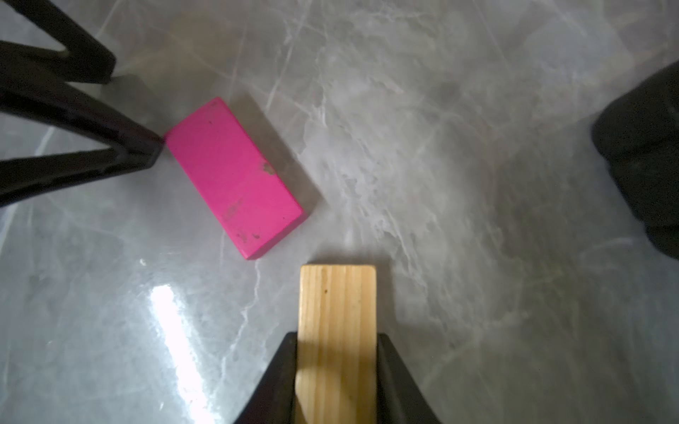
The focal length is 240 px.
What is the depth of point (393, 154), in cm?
11.3
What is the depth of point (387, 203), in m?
0.110
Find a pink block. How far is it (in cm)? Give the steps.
Position in the image: (253, 205)
Endpoints: (205, 200), (264, 157)
Size in pixels = sqrt((264 - 205)^2 + (200 - 157)^2) = 73 px
True size ≈ 2.8 cm
Depth = focal length * true size / size in pixels = 240 * 2.8 / 73 = 9.2 cm
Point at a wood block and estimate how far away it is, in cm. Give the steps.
Position in the image: (336, 380)
Endpoints: (297, 344), (376, 344)
Size in pixels = 376 - 297 = 79 px
True size ≈ 2.8 cm
Depth = focal length * true size / size in pixels = 240 * 2.8 / 79 = 8.5 cm
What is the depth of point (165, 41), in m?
0.121
